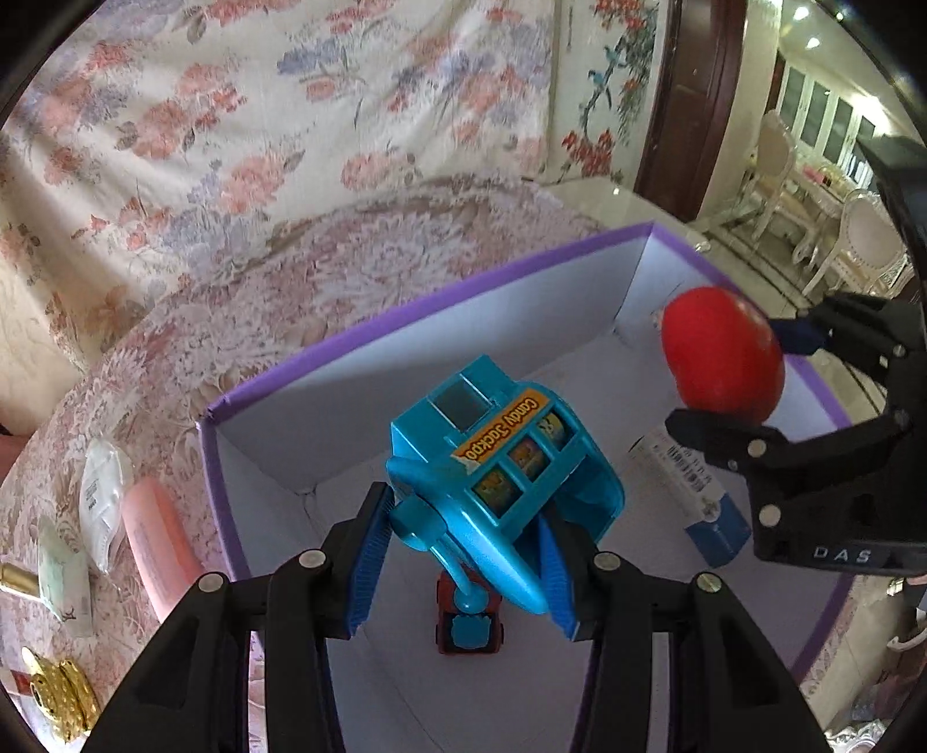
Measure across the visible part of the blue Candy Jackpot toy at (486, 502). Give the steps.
Actual size: about 6.4 cm
Opposite edges: (428, 550), (582, 424)
Apparent size = sqrt((582 - 428)^2 + (550 - 424)^2) = 199 px
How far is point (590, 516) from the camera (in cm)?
11.9
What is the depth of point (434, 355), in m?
0.19
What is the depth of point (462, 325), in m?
0.18
